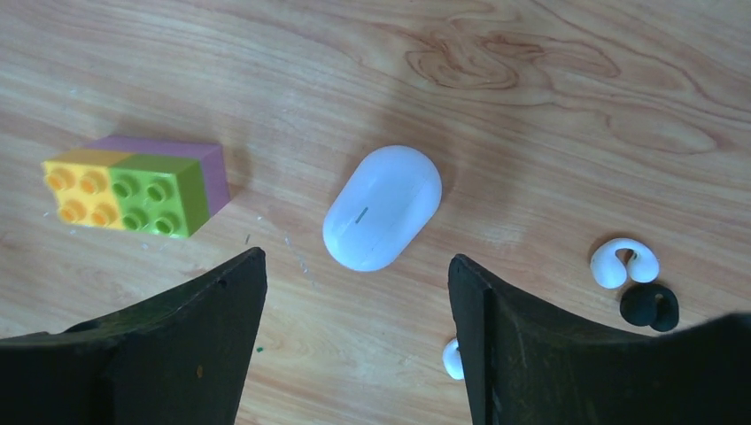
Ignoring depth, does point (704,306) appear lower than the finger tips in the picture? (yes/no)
Yes.

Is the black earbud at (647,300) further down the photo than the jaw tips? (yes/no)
Yes.

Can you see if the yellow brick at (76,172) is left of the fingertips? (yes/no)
yes

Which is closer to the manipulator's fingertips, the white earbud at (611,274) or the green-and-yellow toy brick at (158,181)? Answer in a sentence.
Out of the white earbud at (611,274) and the green-and-yellow toy brick at (158,181), the TCP is closer to the green-and-yellow toy brick.

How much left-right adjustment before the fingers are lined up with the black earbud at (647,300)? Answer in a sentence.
The left-right offset of the black earbud at (647,300) with respect to the end effector is 13.8 cm right.

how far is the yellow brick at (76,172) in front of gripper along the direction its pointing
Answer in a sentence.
Along where the gripper points, the separation between its tips and the yellow brick at (76,172) is 3.5 cm.

